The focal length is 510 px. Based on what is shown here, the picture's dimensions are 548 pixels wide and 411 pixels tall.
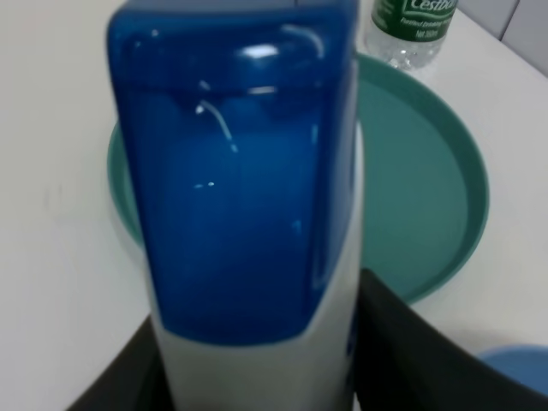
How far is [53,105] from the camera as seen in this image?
33.9 centimetres

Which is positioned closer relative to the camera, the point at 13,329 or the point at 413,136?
the point at 13,329

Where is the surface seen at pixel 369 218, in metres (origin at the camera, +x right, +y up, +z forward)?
(0.056, -0.006, 0.293)

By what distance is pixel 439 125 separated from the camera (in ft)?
1.123

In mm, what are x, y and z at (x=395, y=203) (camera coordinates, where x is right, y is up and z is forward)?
(72, 3, 302)

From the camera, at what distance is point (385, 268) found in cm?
27.1

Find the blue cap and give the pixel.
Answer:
(238, 180)

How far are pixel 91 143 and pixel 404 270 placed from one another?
0.661 ft

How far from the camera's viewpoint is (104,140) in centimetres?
32.5

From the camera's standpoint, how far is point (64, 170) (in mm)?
304

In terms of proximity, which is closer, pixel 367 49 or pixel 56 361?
pixel 56 361

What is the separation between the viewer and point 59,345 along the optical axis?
0.238m

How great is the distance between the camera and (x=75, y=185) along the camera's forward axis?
29.8 cm

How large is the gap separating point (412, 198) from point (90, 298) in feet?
0.608

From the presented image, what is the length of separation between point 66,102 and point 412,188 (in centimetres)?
22.9

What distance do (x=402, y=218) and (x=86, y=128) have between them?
0.667 feet

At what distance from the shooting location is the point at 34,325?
9.57 inches
